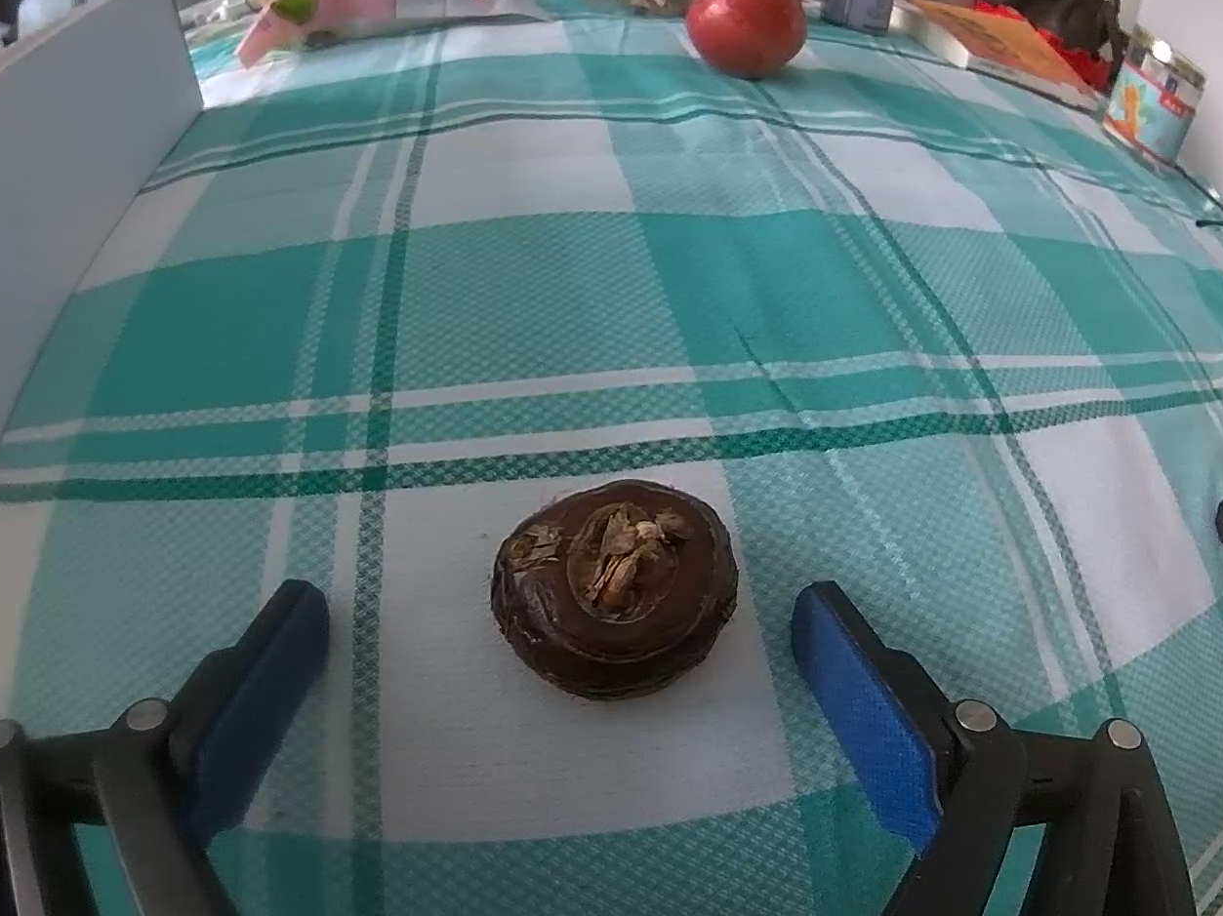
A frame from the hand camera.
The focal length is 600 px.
Prompt: Give me the direct distance from the small dark brown fruit at pixel (613, 588) to the red round fruit at pixel (749, 20). Give it in centimetres.
Response: ~28.9 centimetres.

Prompt: Is the small dark brown fruit at pixel (613, 588) nearer to the camera than the red round fruit at pixel (749, 20), or the other way round?
Response: The small dark brown fruit.

Prompt: I need the width of the small dark brown fruit at pixel (613, 588). Give it in centimetres.
Response: ~4.2 centimetres.

